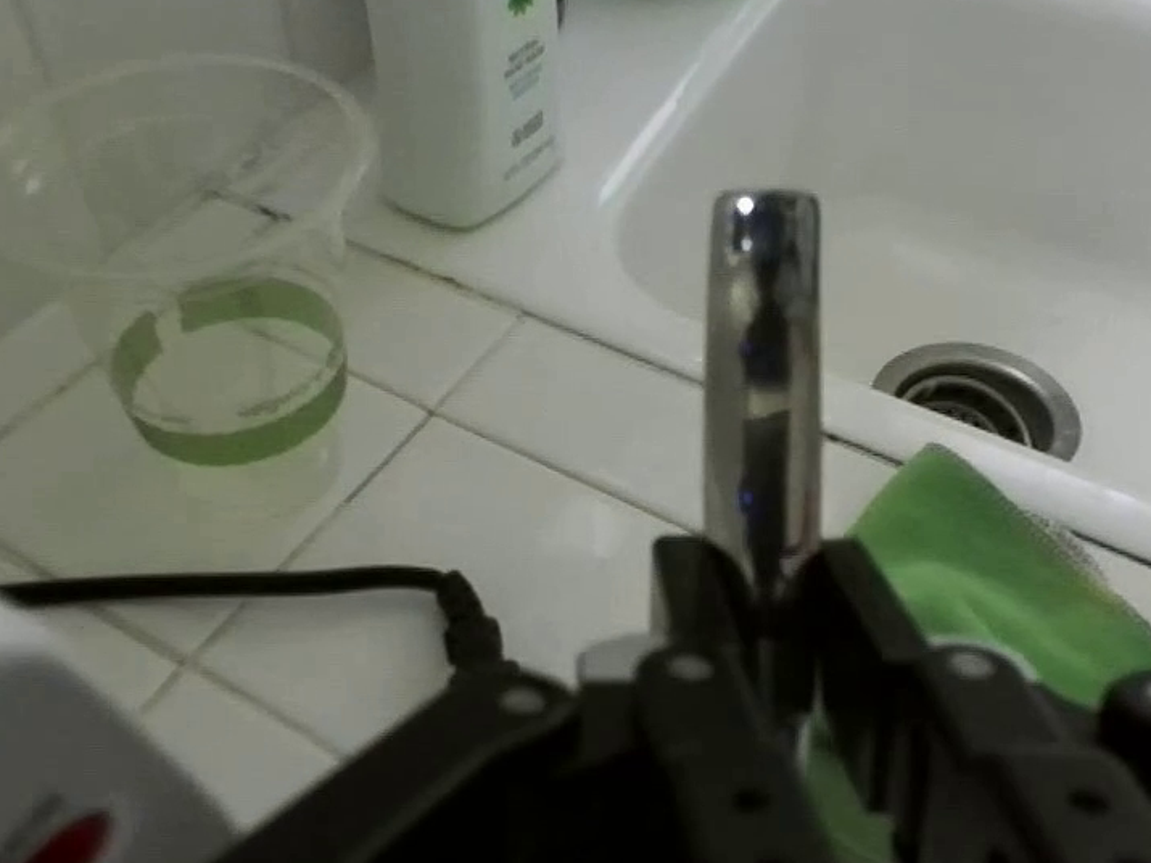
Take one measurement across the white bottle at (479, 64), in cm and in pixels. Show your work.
True size ≈ 6.4 cm
Opposite edges: (375, 66), (554, 64)
Size in the image = sqrt((554 - 375)^2 + (66 - 64)^2) = 179 px
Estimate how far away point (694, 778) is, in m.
0.100
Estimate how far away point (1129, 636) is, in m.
0.310
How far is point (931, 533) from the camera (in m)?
0.330
